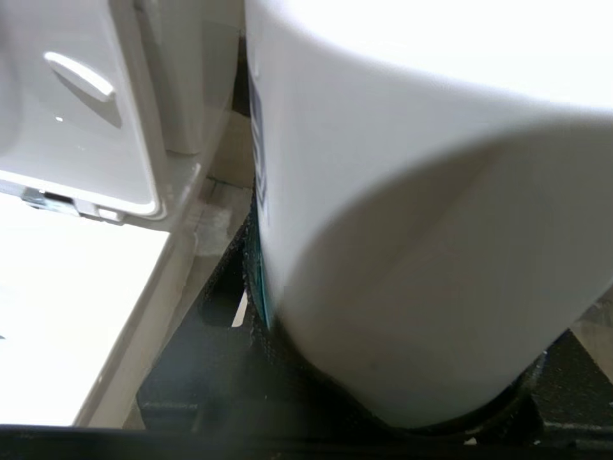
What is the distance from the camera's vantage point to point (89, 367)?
36.7 cm

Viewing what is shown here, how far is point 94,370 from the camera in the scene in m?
0.367

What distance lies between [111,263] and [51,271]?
0.172 feet

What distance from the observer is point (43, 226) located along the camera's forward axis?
1.347ft

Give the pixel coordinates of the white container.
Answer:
[458, 256]

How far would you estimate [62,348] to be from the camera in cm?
37.0

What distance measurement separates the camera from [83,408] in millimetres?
353

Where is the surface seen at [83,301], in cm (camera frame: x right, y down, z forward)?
(-20.8, 6.6, 38.9)

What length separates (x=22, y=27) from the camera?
0.836 feet

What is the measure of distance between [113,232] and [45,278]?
0.072 m

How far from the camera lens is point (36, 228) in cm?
40.9

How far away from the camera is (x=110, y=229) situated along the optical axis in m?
0.419

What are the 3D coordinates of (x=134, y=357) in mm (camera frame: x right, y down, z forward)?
(-177, 131, 425)
